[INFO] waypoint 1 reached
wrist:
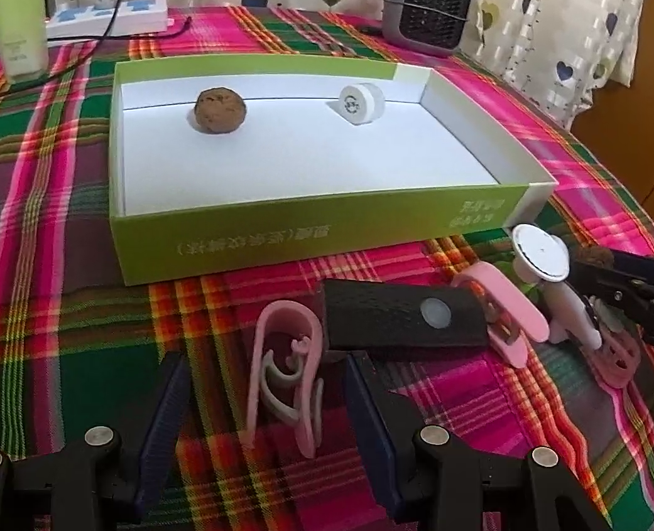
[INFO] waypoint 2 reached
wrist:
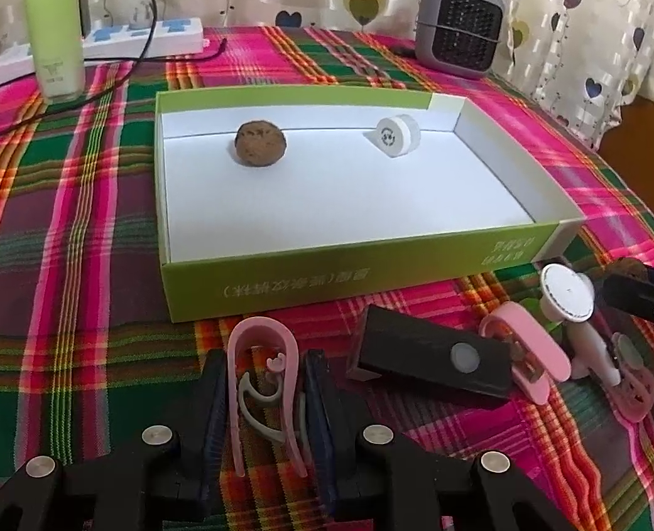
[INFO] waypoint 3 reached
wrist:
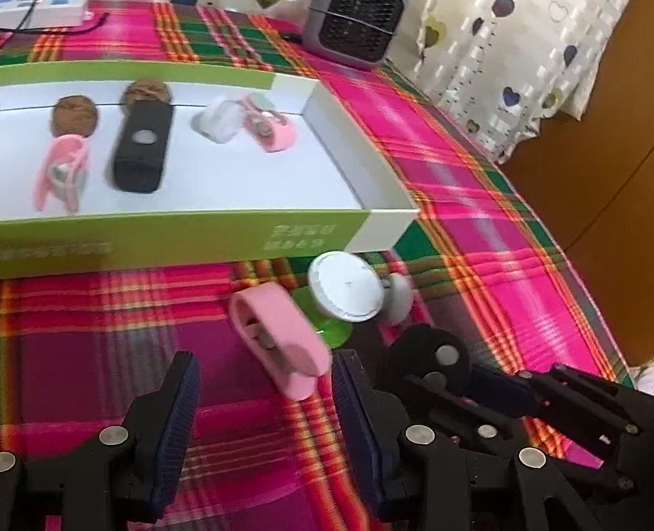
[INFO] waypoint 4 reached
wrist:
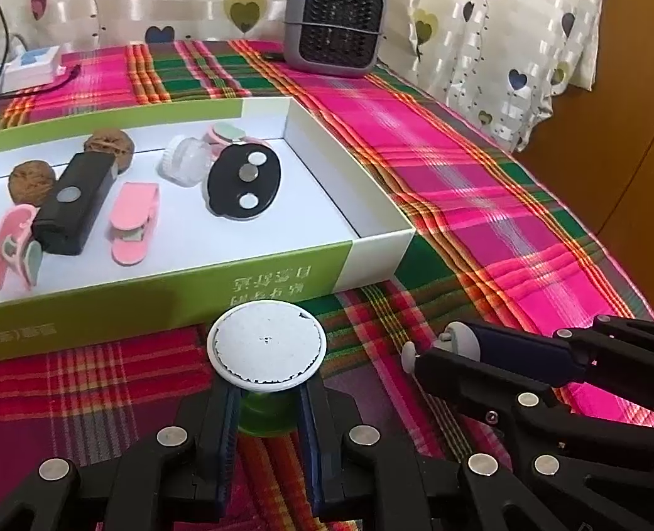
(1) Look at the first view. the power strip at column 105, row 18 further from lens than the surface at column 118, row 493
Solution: yep
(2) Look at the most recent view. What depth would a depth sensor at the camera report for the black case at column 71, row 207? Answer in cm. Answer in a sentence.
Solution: The black case at column 71, row 207 sits about 15 cm away.
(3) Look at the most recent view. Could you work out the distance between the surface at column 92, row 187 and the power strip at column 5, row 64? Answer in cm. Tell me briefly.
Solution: ~30 cm
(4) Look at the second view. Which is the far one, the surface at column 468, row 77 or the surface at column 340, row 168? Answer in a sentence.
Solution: The surface at column 468, row 77 is further.
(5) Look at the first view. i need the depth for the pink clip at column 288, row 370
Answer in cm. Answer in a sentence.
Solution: The pink clip at column 288, row 370 sits about 12 cm away.
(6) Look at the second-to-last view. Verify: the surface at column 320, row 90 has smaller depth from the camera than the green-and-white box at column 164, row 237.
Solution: nope
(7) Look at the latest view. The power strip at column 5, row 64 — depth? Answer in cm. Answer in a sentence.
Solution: That's 26 cm.
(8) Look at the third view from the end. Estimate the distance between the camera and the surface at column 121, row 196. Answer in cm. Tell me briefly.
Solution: Estimated at 19 cm.
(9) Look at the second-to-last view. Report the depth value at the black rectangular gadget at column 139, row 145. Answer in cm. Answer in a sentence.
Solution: The camera is 17 cm from the black rectangular gadget at column 139, row 145.
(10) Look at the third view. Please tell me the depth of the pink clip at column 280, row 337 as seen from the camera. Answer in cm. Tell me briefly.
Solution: Around 14 cm.
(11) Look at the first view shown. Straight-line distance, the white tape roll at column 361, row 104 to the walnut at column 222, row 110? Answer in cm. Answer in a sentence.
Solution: They're about 9 cm apart.
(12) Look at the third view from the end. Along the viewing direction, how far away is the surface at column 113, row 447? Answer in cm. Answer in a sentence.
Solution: That's 11 cm.
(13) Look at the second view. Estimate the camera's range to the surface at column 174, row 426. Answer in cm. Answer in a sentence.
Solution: I'd estimate 8 cm.
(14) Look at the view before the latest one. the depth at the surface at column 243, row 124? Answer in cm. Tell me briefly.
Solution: Estimated at 26 cm.
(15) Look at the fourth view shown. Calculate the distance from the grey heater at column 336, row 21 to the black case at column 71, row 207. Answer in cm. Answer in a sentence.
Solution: I'd say 36 cm.
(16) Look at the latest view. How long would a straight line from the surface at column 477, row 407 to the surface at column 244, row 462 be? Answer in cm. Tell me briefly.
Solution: roughly 8 cm
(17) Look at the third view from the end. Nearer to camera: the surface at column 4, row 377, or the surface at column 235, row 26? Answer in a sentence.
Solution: The surface at column 4, row 377 sits closer.
